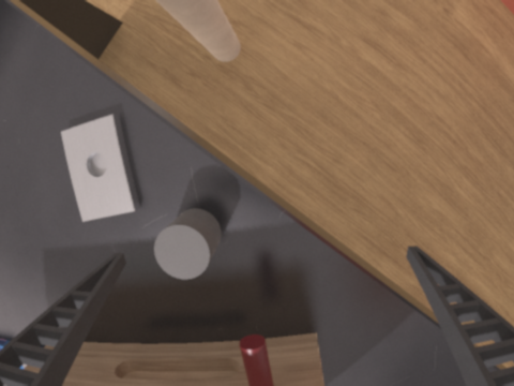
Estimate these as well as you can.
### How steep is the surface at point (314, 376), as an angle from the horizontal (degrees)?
~90 degrees

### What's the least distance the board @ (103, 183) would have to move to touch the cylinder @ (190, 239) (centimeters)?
~2.4 cm

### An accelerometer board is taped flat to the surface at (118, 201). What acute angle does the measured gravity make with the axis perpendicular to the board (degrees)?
~0 degrees

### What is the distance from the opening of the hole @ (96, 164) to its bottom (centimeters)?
~0.6 cm

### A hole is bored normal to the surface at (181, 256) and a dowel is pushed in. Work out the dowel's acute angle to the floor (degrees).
~90 degrees

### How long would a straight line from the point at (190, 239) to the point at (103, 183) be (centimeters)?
~7.3 cm

